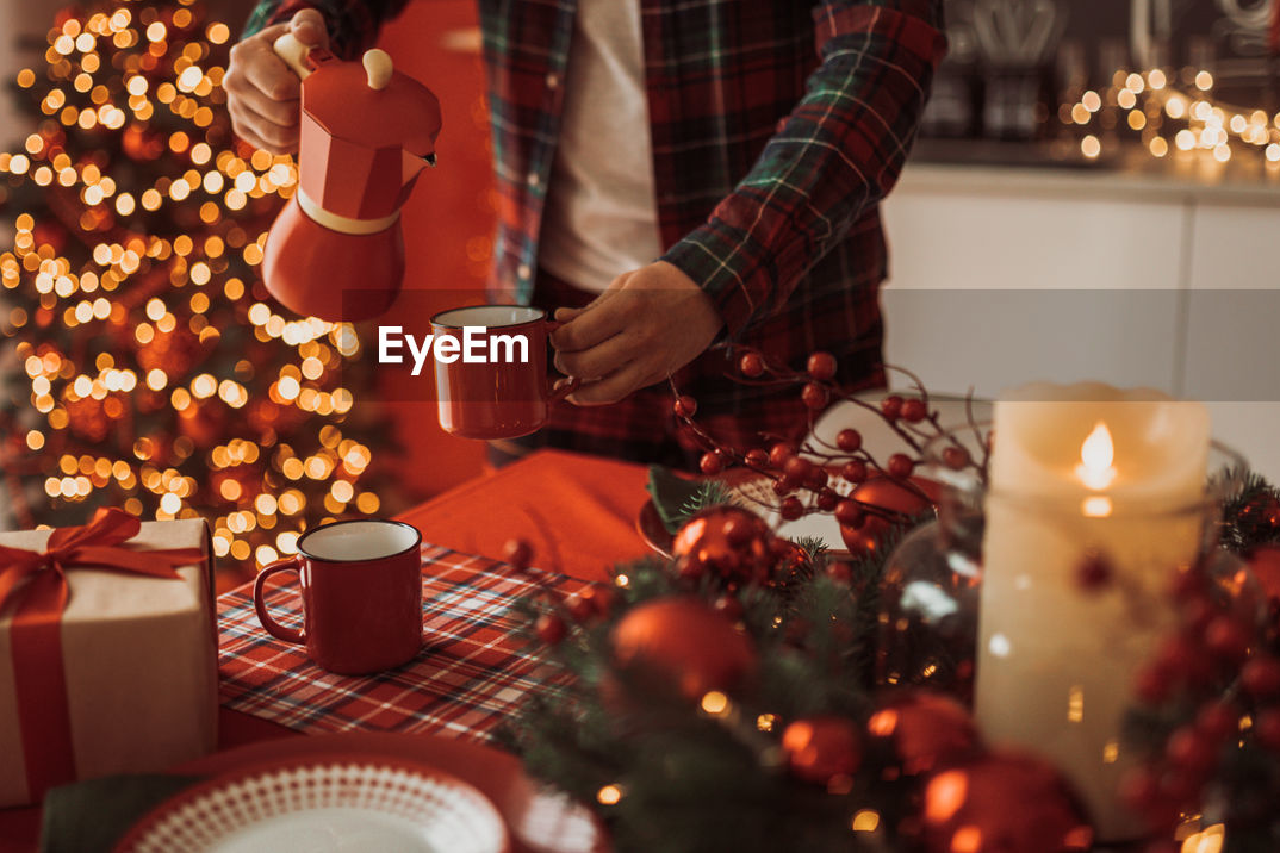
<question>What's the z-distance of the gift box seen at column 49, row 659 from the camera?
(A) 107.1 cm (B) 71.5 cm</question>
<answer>A</answer>
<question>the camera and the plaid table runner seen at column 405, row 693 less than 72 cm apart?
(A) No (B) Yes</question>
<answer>A</answer>
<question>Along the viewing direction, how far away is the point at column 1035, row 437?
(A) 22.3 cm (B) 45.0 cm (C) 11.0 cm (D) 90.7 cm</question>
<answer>D</answer>
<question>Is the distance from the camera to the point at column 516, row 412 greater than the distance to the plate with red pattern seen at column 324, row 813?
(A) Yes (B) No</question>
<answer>A</answer>
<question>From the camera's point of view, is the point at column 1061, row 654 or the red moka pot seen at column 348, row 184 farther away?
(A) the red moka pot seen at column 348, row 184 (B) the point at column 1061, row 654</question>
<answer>A</answer>
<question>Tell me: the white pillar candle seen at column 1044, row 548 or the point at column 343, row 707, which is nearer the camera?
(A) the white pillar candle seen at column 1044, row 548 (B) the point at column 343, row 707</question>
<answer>A</answer>
